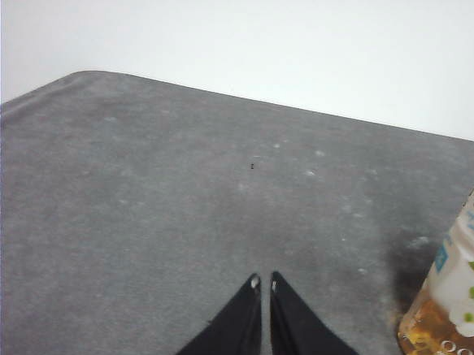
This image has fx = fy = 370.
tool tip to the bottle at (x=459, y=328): 17 cm
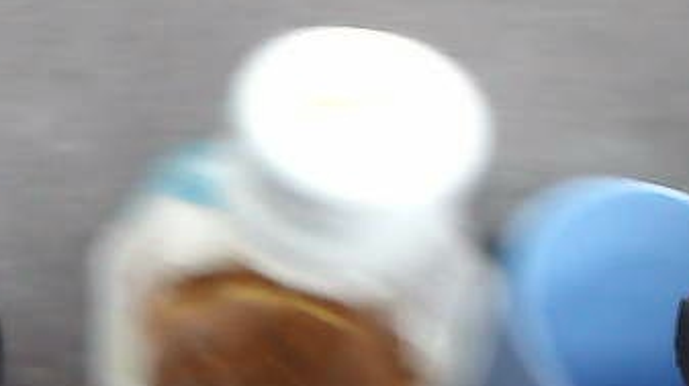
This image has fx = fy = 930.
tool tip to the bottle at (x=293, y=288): 1 cm
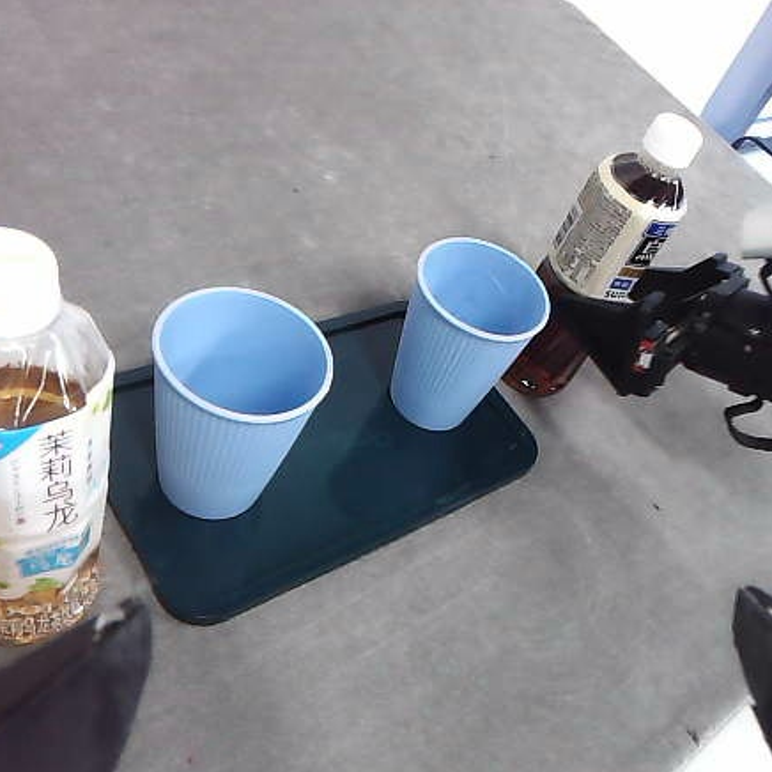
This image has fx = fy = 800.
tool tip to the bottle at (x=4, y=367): 20 cm
